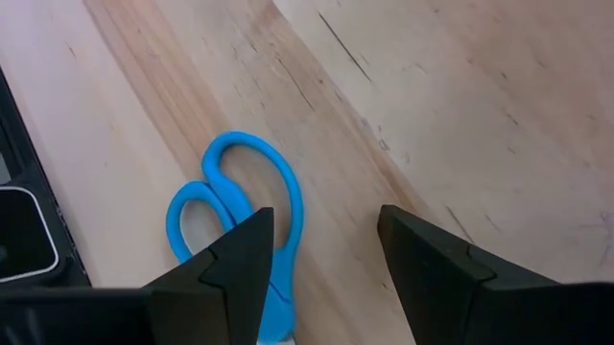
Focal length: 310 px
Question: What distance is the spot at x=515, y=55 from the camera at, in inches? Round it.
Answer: about 4 in

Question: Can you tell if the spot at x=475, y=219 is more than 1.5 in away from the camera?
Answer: yes

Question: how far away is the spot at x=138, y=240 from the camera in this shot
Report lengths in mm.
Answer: about 111 mm

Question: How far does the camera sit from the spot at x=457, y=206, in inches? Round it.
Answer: about 4 in

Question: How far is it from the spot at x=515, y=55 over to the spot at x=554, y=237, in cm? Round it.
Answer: about 5 cm

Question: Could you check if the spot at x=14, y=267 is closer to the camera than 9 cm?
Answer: no

